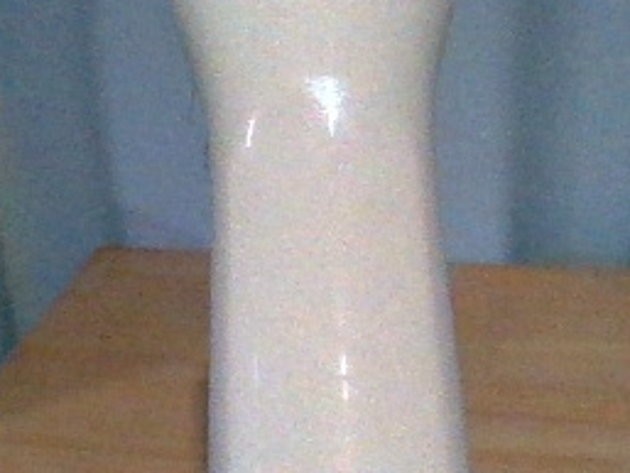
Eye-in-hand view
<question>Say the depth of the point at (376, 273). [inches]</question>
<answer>Close to 3.4 in.</answer>
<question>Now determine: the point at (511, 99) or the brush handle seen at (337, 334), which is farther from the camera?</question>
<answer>the point at (511, 99)</answer>
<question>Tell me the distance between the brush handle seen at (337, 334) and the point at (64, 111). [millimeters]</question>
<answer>Around 674 mm.</answer>
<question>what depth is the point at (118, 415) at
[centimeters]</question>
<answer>I'd say 58.5 cm.</answer>
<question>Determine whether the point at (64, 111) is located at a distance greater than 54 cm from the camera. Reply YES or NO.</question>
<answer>YES.</answer>
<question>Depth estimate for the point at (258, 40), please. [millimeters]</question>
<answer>The depth is 99 mm.</answer>
